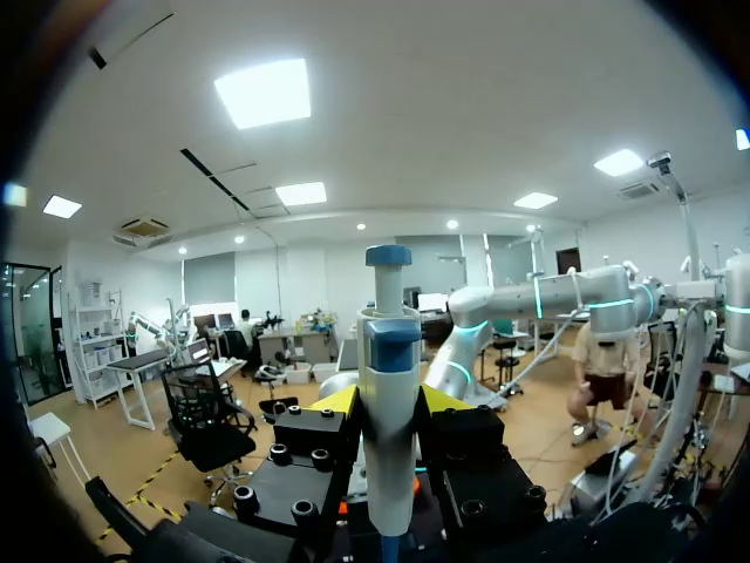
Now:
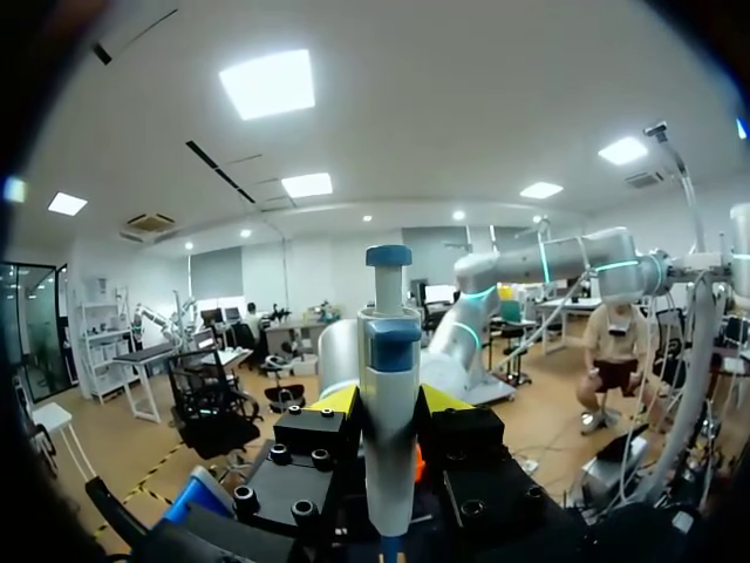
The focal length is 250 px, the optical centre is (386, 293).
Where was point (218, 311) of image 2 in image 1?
[211, 317]
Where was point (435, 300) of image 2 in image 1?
[427, 309]
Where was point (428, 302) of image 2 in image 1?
[421, 310]
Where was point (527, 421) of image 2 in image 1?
[519, 432]
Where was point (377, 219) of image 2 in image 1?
[371, 228]
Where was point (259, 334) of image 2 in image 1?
[252, 342]
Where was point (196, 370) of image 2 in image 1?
[190, 381]
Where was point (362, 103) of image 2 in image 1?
[359, 114]
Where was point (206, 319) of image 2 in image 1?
[200, 325]
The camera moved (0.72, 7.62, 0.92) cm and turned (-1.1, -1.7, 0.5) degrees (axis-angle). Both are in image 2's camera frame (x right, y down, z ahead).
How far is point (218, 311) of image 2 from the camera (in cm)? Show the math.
In image 1: (211, 317)
Lens distortion: too large to triangulate
Estimated depth ≈ 471.8 cm
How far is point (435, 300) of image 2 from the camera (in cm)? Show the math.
In image 1: (427, 309)
Lens distortion: small
Corrected for the turn = (427, 309) rotated by (1.1, 1.7, -0.5) degrees = (435, 304)
Disparity in y = 304 − 300 = 4 px, too small to triangulate
Estimated depth ≈ 536.1 cm
